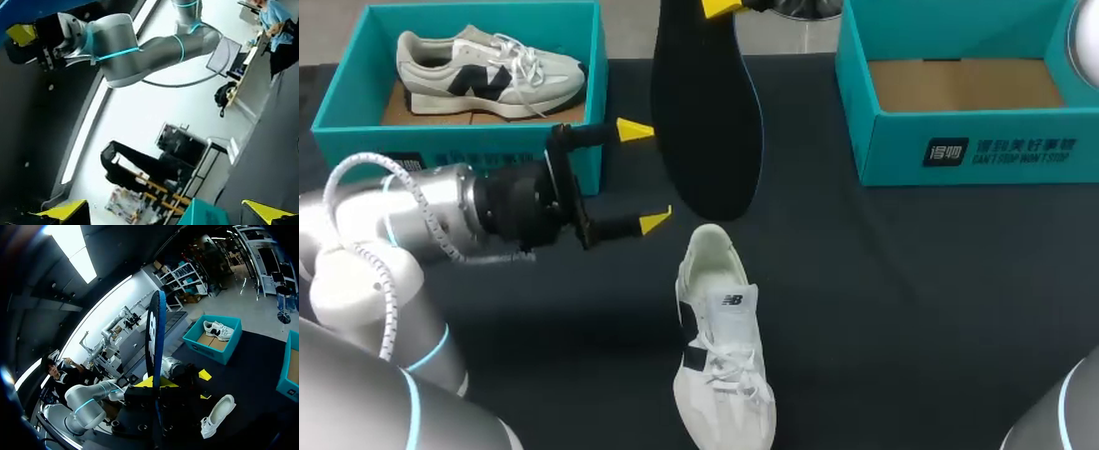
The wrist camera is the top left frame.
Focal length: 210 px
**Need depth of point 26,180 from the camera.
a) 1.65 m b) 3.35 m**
b)

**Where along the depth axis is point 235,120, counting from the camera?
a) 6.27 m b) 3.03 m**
b)

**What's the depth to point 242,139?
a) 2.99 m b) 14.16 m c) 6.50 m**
a)

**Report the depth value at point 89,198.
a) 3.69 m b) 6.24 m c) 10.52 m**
a)

